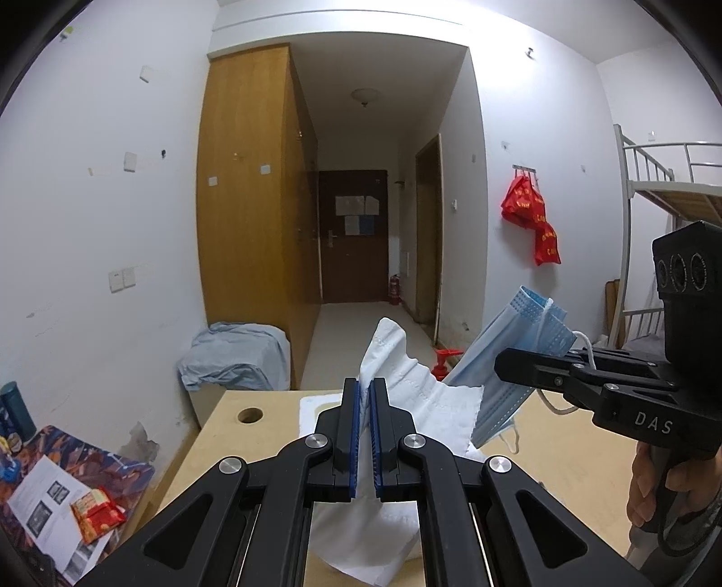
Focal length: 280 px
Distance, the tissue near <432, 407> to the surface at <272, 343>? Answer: From the tissue near <432, 407> to the surface at <272, 343> it is 1.5 m.
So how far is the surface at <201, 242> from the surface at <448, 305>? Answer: The surface at <201, 242> and the surface at <448, 305> sit about 2.0 m from each other.
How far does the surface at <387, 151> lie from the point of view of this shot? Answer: Along the camera's viewing axis, the surface at <387, 151> is 3.7 m out.
